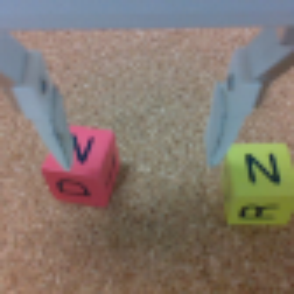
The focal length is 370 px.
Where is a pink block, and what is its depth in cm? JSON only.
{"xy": [92, 176], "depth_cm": 20.7}
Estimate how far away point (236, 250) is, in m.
0.212
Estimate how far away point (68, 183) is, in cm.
21.6
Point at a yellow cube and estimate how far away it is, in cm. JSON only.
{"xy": [257, 180], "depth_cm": 19.9}
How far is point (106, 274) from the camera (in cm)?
20.7
